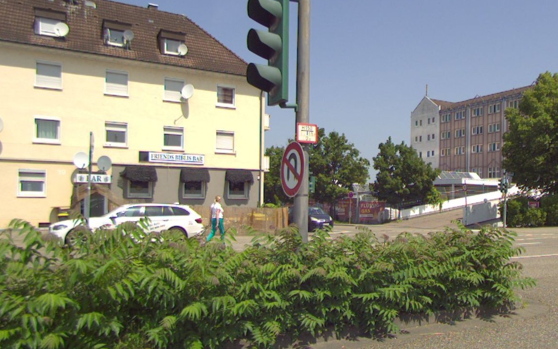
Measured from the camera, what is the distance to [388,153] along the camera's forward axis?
4282cm

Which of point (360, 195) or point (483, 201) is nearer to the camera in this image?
point (483, 201)

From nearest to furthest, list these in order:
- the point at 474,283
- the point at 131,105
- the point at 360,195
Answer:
the point at 474,283 < the point at 131,105 < the point at 360,195

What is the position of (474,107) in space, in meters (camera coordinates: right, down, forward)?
(32.01, -10.54, 74.87)

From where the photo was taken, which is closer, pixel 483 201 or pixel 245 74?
pixel 245 74

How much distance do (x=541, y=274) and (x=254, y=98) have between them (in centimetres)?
2495

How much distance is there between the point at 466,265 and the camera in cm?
549

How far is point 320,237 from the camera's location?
5.05 m

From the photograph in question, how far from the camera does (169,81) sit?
2989 cm

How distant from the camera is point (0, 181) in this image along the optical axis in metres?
26.3

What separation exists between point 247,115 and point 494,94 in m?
53.3

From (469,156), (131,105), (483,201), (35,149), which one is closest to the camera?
(35,149)

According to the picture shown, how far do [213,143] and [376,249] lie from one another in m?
26.2

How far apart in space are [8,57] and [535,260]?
26.7 meters

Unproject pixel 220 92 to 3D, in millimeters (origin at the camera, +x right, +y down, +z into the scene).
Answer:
(-3652, -5070, 31374)

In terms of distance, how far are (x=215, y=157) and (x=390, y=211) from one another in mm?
23058

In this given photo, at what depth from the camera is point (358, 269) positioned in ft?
16.7

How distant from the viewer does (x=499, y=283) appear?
5.56 meters

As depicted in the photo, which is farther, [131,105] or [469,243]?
[131,105]

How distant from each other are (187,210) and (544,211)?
2367 cm

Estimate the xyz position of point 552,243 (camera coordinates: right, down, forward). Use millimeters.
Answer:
(10044, 2428, 16395)

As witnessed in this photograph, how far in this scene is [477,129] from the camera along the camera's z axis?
7381 centimetres

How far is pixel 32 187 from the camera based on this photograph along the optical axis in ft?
98.7
